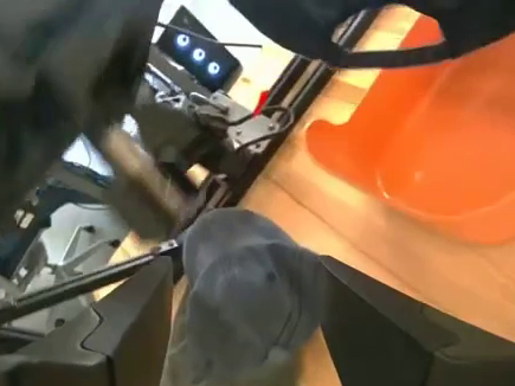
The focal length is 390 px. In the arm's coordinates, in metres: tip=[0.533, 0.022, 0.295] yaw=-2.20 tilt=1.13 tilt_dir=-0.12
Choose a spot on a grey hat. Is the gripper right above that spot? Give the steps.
Grey hat: pixel (245, 290)
Spot straight below the gripper: (508, 384)
Gap right in the image ~ -0.170 m
Gap up in the image ~ 0.091 m
Image right, in the arm's axes = (cos(yaw), sin(yaw)) = (cos(-2.20), sin(-2.20)) = (-0.589, -0.808)
Image up, in the arm's axes = (-sin(yaw), cos(yaw)) = (0.808, -0.589)
Move = gap right * image right + gap up * image up = -0.170 * (-0.589, -0.808) + 0.091 * (0.808, -0.589) = (0.174, 0.084) m
Target = tip + move = (0.533, 0.022) + (0.174, 0.084) = (0.707, 0.106) m
Length of the move = sqrt(0.174**2 + 0.084**2) = 0.193 m
Lined up (within 0.02 m)? 0.193 >= 0.02, so no
